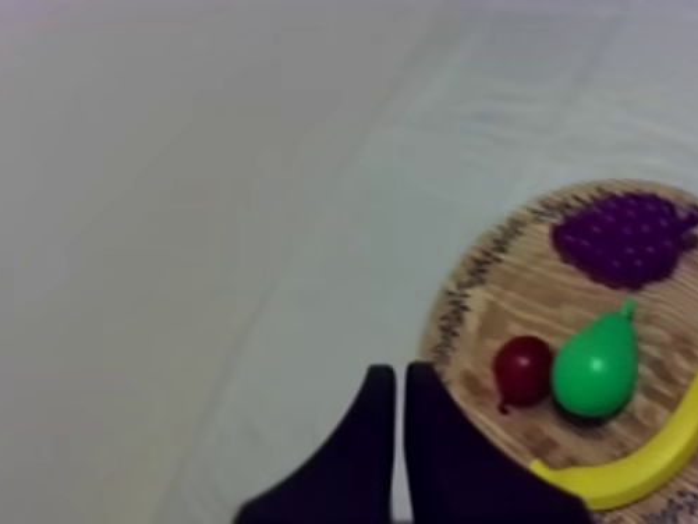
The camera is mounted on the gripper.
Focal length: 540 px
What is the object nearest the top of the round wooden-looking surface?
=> It looks like a bunch of purple toy grapes.
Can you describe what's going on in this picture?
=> A dark two-fingered gripper reaches in from the bottom edge, over a pale surface. On the right is a round, wood-patterned plate or board holding what look like toy fruits in purple, red, green and yellow.
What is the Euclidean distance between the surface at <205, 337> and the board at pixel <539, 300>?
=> 37.2 centimetres
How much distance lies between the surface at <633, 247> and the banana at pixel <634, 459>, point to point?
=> 16.9 centimetres
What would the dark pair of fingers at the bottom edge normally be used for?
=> Grasping and picking up objects.
